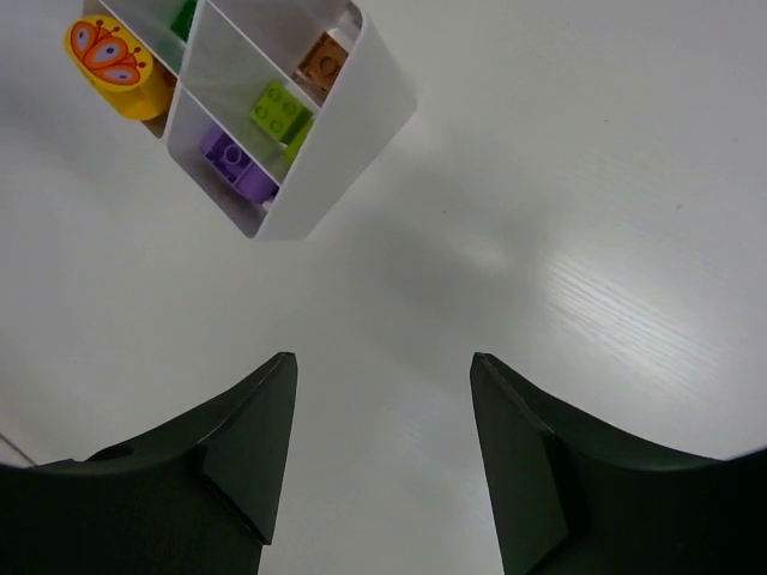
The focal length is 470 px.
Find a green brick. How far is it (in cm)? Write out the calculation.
Pixel: (278, 110)
Opposite edges: (260, 95), (300, 131)
Size in pixels = sqrt((300 - 260)**2 + (131 - 95)**2) = 54 px
Actual size ~ 4.0 cm
Depth = focal length * actual size / size in pixels = 470 * 4.0 / 54 = 34.8 cm
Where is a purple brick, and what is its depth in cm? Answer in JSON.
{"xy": [219, 149], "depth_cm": 32.9}
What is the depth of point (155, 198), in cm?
40.5
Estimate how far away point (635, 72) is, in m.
0.307
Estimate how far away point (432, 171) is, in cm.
34.5
